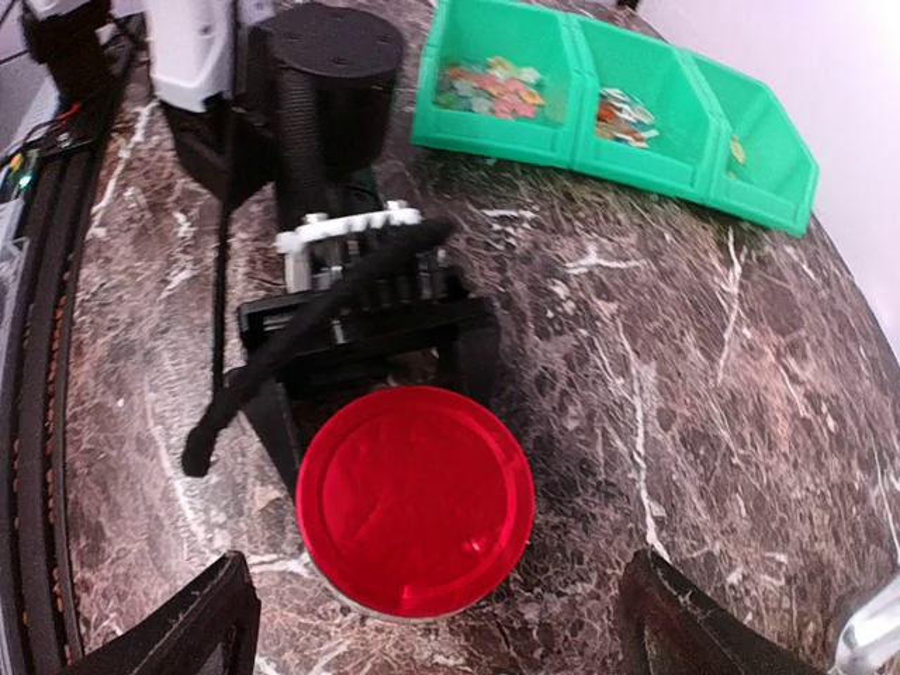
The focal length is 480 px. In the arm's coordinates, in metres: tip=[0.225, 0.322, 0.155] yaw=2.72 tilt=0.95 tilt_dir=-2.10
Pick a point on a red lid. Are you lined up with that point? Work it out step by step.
Red lid: at (416, 488)
Where the gripper would land if lowered straight down: (427, 582)
Error right in the picture ≈ -0.003 m
Error up in the picture ≈ 0.025 m
Picture right, in the arm's axes = (cos(yaw), sin(yaw)) = (cos(2.72), sin(2.72)) = (-0.912, 0.409)
Picture up, in the arm's axes = (-sin(yaw), cos(yaw)) = (-0.409, -0.912)
Move = error right × picture right + error up × picture up = -0.003 × (-0.912, 0.409) + 0.025 × (-0.409, -0.912) = (-0.007, -0.024) m
Target = tip + move = (0.225, 0.322) + (-0.007, -0.024) = (0.218, 0.298) m
Distance to move = √((-0.007)² + (-0.024)²) = 0.025 m
Lined up (within 0.02 m)? 0.025 ≥ 0.02, so no
